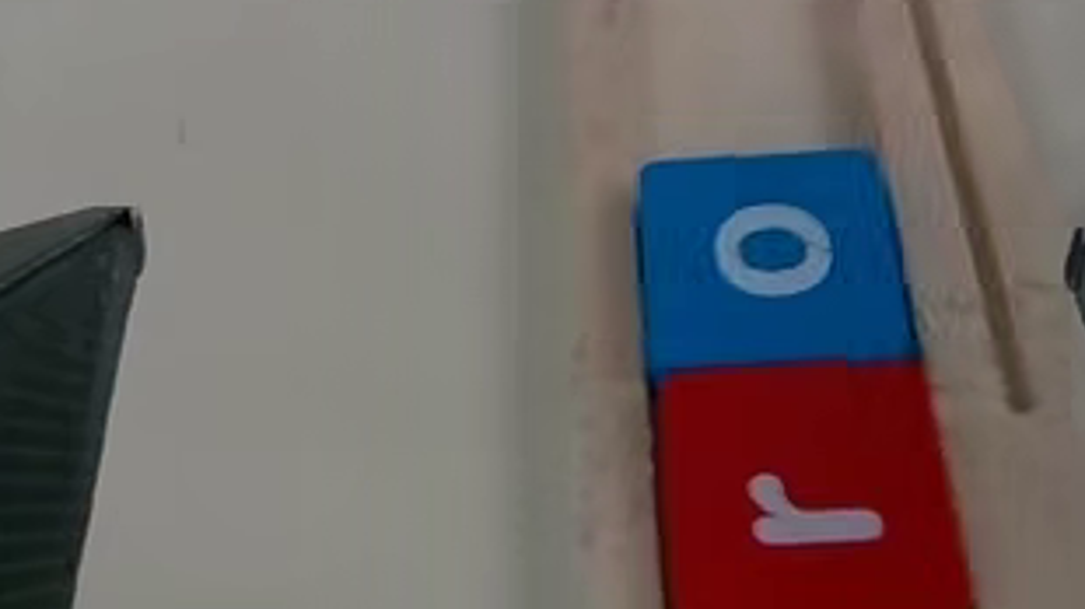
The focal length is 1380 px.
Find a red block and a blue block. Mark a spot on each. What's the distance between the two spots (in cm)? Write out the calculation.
Red block: at (810, 530), depth ≈ 14.7 cm
Blue block: at (764, 250), depth ≈ 16.8 cm
Gap across the image ≈ 2.9 cm
Depth gap = 16.8 - 14.7 = 2.1 cm
Total distance = √(gap across the image² + depth gap²) = √(2.9² + 2.1²) = 3.6 cm
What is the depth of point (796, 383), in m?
0.157
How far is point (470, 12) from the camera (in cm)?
20.3
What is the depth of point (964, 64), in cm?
18.6
